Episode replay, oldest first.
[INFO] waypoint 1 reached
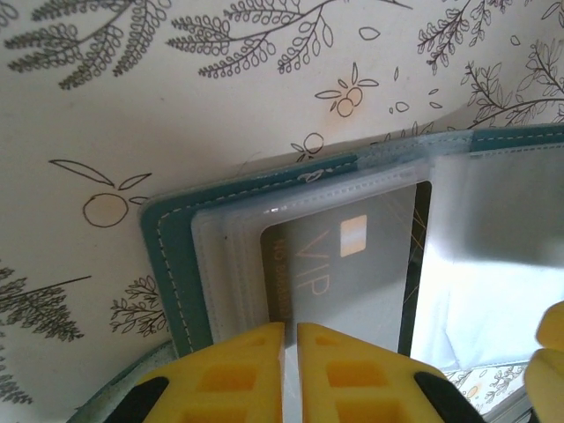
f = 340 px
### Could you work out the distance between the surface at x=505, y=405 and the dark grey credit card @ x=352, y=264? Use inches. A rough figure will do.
Around 9 inches

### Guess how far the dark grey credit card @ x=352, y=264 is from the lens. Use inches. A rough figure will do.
Around 4 inches

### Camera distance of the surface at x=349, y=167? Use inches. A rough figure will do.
Around 4 inches

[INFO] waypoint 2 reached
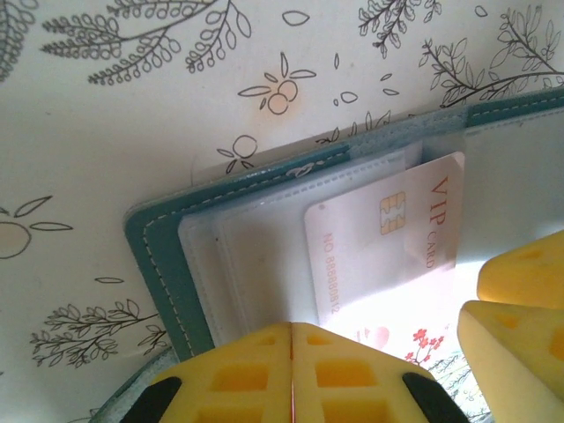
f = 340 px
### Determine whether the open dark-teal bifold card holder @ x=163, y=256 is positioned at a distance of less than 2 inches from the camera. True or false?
False

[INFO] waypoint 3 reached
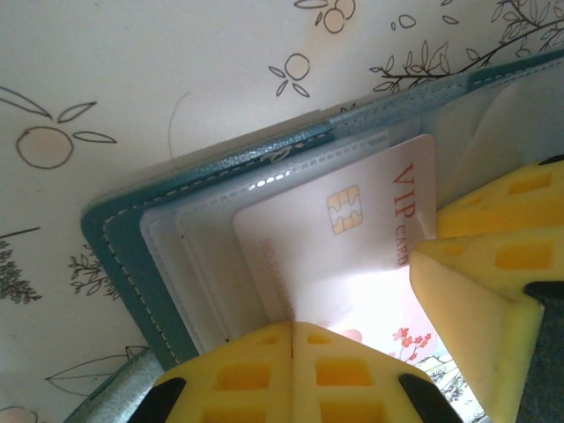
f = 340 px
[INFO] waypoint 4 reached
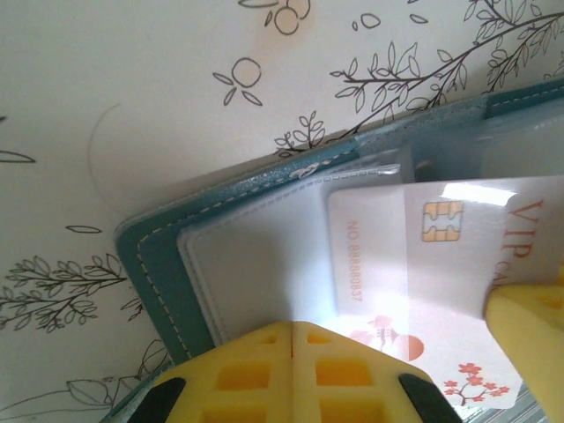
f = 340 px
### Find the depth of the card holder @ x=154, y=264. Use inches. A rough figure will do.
Around 3 inches

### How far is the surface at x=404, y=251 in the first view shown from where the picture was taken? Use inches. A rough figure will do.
Around 4 inches

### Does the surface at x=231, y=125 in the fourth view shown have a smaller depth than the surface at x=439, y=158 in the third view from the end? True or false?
True

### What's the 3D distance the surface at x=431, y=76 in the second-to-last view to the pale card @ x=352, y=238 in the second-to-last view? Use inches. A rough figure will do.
Around 2 inches

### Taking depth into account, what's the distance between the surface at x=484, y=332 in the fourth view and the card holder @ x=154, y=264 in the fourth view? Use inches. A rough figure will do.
Around 4 inches

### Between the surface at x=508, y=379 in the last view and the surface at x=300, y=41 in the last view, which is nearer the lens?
The surface at x=300, y=41 in the last view

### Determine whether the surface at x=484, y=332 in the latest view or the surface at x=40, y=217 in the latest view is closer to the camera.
The surface at x=40, y=217 in the latest view

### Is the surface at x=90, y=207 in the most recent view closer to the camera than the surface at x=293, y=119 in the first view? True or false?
True

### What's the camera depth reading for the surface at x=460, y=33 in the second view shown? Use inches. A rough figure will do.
Around 4 inches

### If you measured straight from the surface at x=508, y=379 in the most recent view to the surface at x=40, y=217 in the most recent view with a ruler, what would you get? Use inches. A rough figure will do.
Around 5 inches

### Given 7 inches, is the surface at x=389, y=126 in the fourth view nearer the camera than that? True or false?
True

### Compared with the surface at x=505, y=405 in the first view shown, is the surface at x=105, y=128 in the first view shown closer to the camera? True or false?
True

